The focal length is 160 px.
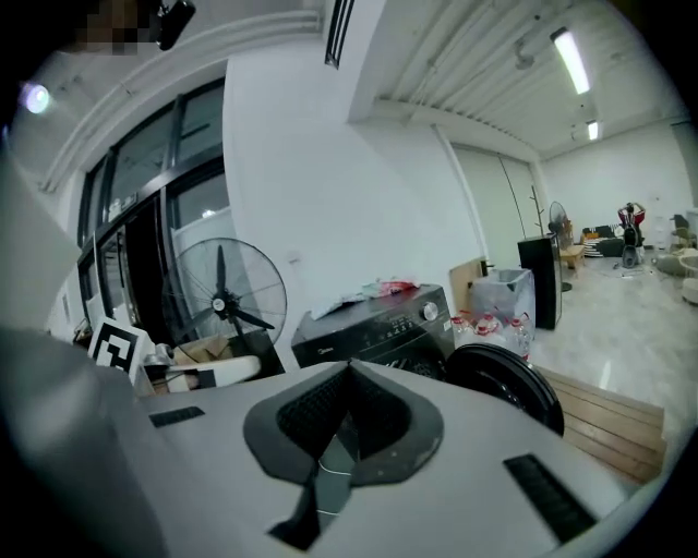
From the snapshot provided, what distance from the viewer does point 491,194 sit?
180.7 centimetres

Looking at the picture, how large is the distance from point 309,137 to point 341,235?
0.949m

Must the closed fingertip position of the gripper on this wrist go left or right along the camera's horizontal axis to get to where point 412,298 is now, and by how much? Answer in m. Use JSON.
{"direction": "right", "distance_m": 0.232}

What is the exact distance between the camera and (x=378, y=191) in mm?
1295

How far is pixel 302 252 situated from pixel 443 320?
0.996 m

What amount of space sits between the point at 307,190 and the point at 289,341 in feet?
3.824

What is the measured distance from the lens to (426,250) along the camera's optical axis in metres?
1.397

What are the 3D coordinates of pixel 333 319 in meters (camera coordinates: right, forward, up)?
(-0.063, 0.617, -0.153)

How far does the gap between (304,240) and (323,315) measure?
680 mm

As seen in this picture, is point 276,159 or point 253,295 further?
point 276,159

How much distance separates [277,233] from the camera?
113.5 centimetres

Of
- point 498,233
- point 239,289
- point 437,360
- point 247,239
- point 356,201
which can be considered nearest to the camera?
point 437,360

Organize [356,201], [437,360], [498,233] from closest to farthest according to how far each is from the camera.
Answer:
[437,360]
[356,201]
[498,233]

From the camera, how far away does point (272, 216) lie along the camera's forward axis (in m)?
1.120

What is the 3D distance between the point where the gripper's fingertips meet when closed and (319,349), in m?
0.431

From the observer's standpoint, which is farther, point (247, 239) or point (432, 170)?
point (432, 170)

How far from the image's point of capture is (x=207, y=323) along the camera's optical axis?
0.792 metres

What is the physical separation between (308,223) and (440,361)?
1.175m

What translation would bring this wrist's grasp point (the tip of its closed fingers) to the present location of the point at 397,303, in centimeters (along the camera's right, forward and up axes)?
(17.5, 45.6, -3.0)

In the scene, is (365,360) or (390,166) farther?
(390,166)

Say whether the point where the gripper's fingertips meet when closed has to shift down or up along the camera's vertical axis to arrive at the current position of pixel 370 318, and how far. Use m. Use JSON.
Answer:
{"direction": "down", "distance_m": 0.071}

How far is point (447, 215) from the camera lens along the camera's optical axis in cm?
145.6

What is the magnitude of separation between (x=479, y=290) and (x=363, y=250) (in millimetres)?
1203

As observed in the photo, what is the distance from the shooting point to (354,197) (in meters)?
1.252

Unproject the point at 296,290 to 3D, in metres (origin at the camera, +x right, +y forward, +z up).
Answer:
(-0.392, 1.172, -0.077)

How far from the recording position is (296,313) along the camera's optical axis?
1170mm

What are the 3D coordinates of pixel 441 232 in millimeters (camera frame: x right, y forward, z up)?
(877, 1434, 454)
